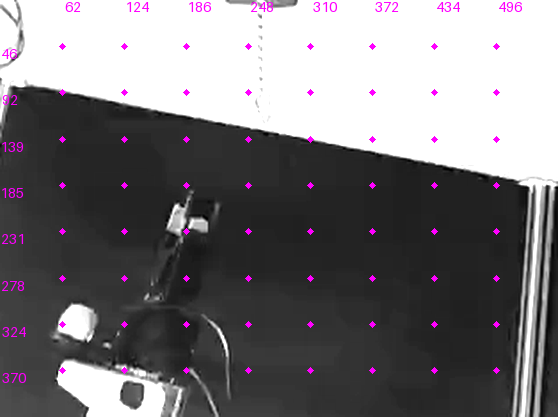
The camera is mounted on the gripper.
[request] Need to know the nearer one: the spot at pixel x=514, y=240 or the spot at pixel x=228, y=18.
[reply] the spot at pixel x=228, y=18
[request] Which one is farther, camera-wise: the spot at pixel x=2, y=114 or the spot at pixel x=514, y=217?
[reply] the spot at pixel x=514, y=217
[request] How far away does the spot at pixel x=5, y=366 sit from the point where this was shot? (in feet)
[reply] 4.0 ft
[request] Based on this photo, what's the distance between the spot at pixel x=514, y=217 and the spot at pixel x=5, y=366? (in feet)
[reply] 3.6 ft
